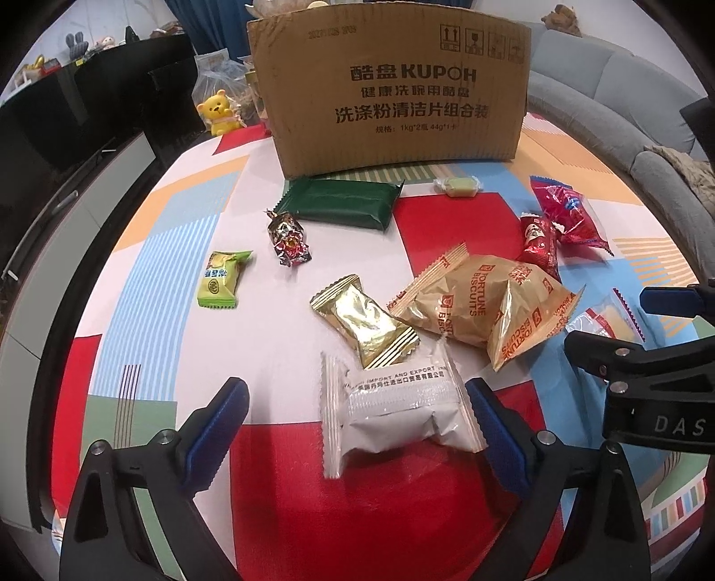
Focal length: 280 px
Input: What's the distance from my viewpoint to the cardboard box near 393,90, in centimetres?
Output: 16.0 centimetres
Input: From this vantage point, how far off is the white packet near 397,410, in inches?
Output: 3.4 inches
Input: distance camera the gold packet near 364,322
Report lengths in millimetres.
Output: 129 millimetres
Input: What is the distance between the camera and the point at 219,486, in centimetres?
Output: 9.9 centimetres
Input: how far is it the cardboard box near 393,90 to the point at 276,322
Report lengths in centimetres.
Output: 18.7 centimetres
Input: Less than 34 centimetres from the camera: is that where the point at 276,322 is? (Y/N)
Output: Y
